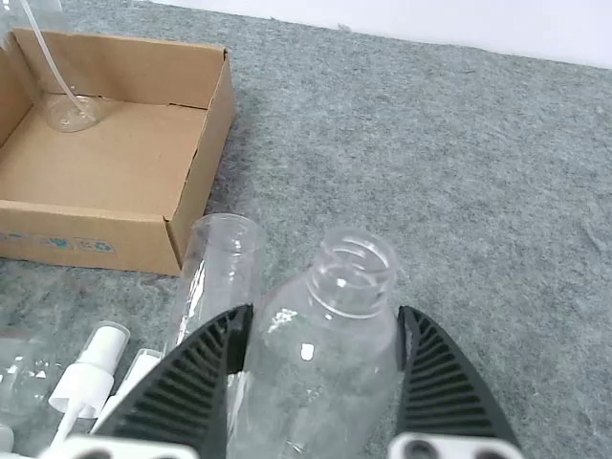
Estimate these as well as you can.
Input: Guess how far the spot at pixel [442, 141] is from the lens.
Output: about 29.6cm
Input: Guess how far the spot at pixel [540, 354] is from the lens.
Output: about 22.0cm
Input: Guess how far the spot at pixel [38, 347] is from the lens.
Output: about 21.6cm
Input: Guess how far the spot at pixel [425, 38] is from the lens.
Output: about 36.1cm
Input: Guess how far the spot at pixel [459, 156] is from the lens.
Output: about 28.8cm
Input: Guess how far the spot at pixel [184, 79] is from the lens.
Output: about 28.3cm
